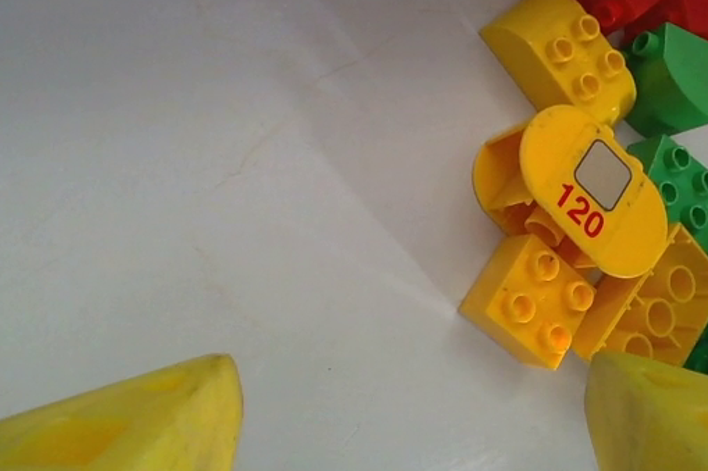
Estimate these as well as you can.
**Question:** how long is the yellow lego at (550, 46)
[centimeters] A rough figure will do.
**Answer:** approx. 6 centimetres

**Question:** the yellow lego at (550, 46) how wide
[centimeters] A rough figure will do.
**Answer:** approx. 4 centimetres

**Question:** Can I get the width of the orange-yellow brick at (529, 298), in centimeters? A rough figure will do.
**Answer:** approx. 3 centimetres

**Question:** How far does the yellow lego at (550, 46) lie from the point of view of this shot, in centimeters? A rough figure will do.
**Answer:** approx. 19 centimetres

